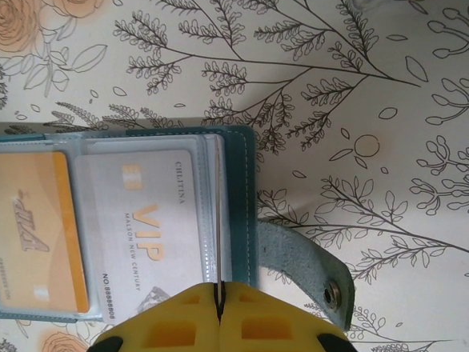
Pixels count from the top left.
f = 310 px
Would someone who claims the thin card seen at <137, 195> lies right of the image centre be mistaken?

yes

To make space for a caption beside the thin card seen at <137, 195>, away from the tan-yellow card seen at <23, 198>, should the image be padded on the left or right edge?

right

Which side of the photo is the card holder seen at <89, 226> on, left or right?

left

